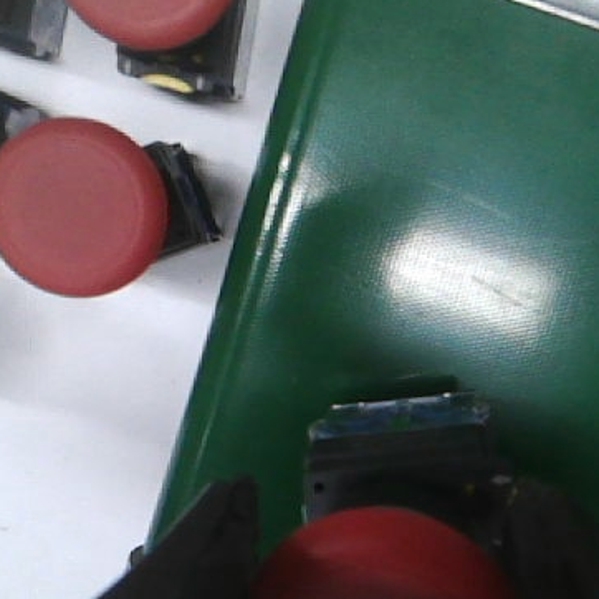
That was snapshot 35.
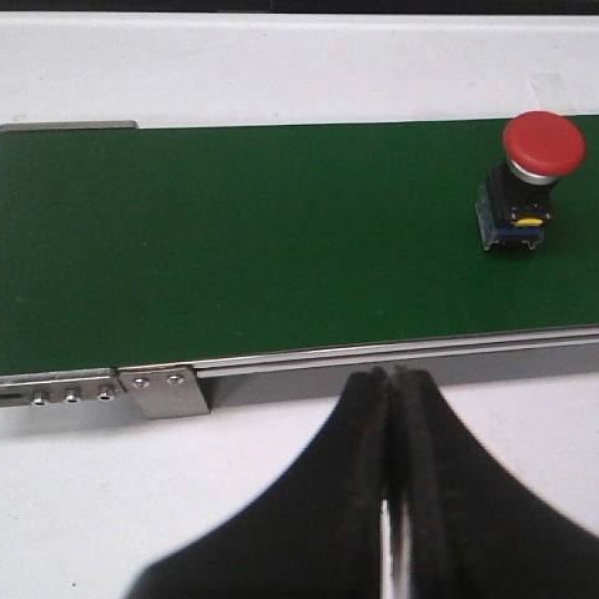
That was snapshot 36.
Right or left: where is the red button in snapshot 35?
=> Left
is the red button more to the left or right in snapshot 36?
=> Right
